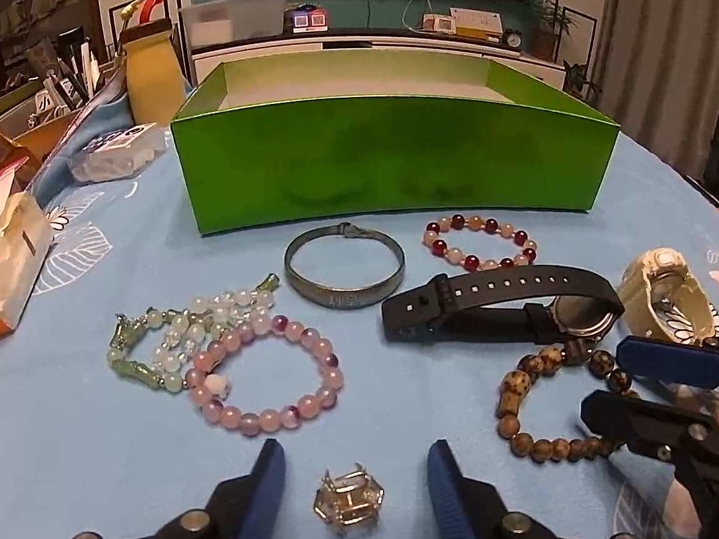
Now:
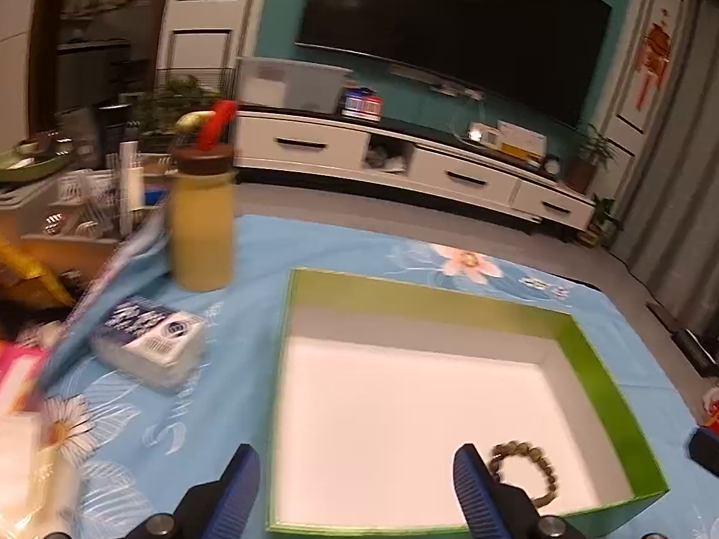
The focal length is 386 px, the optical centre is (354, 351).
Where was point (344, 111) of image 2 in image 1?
[292, 30]
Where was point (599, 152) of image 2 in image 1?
[558, 20]
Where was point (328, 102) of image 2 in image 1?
[275, 25]
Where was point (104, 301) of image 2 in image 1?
[77, 138]
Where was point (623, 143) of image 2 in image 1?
[581, 9]
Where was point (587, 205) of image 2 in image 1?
[558, 70]
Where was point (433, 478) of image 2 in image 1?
hidden
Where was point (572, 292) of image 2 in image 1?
hidden
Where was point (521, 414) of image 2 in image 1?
hidden
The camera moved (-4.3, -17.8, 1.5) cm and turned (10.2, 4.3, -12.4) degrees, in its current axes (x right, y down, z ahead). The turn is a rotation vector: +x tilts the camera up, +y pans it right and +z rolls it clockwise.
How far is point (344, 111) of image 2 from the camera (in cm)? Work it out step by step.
Same point in image 1: (292, 30)
Lens distortion: too large to triangulate
Depth: about 155.3 cm
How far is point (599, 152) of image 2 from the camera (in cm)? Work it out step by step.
Same point in image 1: (558, 20)
Lens distortion: too large to triangulate
Depth: about 185.6 cm
